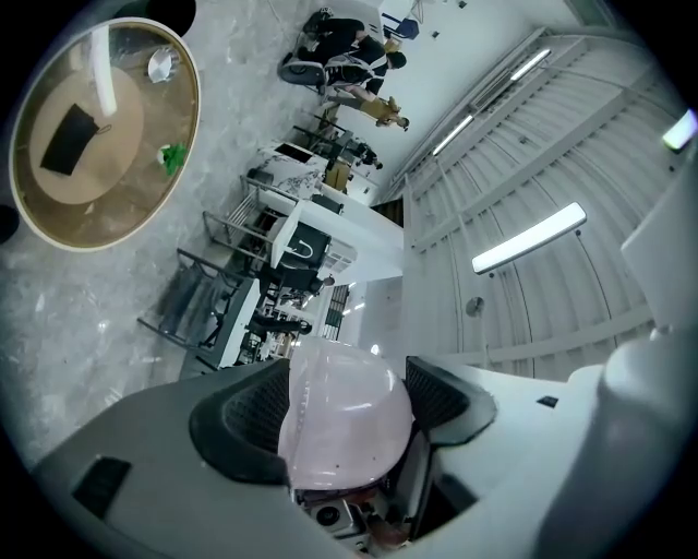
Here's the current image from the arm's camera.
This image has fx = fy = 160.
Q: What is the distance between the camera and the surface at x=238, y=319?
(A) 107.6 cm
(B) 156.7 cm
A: (A) 107.6 cm
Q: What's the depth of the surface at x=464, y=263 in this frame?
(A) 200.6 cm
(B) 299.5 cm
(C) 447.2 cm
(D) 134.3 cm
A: (A) 200.6 cm
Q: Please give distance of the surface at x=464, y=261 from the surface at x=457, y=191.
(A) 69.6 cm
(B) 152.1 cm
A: (B) 152.1 cm
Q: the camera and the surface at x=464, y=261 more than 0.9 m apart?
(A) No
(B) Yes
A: (B) Yes
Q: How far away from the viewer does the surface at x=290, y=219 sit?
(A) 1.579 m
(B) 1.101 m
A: (A) 1.579 m
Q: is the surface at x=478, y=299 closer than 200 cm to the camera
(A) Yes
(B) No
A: (A) Yes
